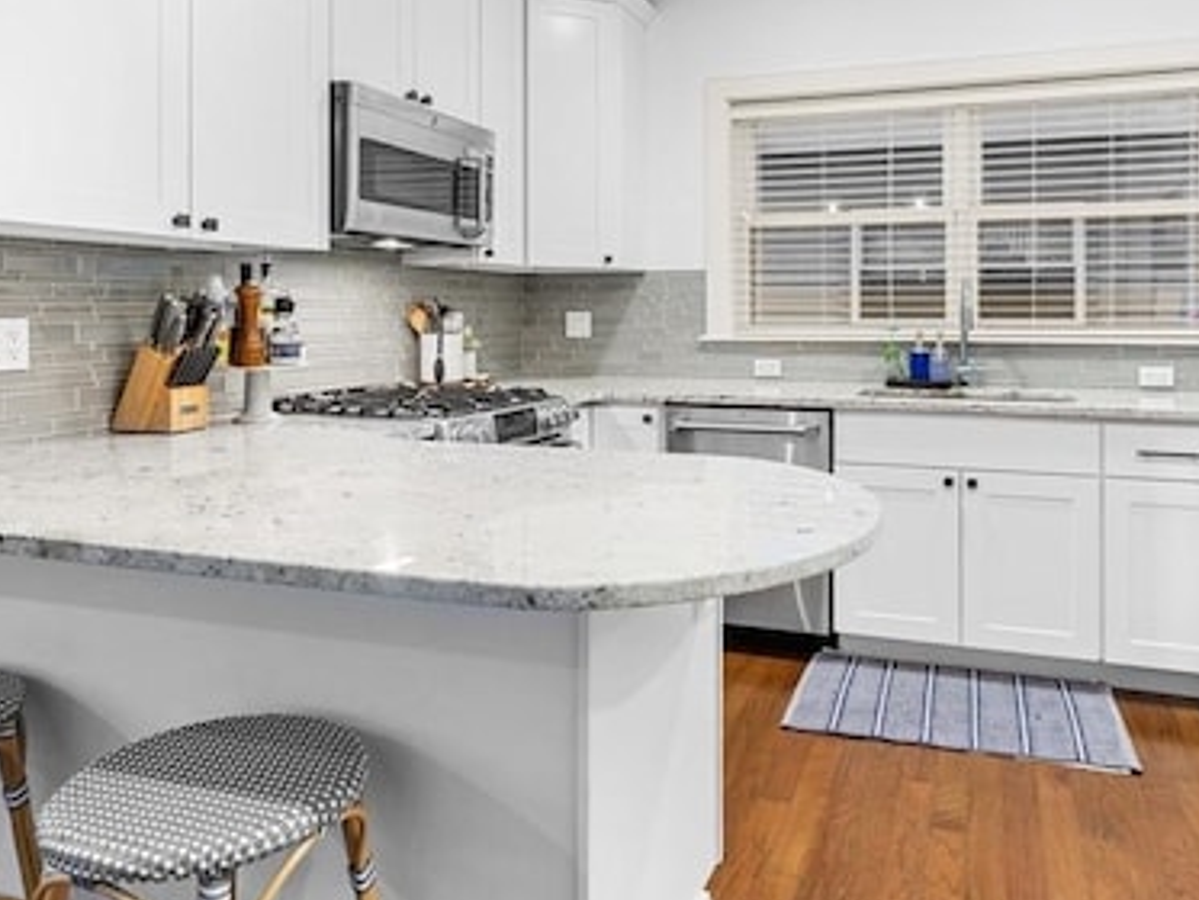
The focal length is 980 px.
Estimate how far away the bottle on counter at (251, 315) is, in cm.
262.1
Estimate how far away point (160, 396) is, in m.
2.285
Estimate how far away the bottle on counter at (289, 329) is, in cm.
275.4
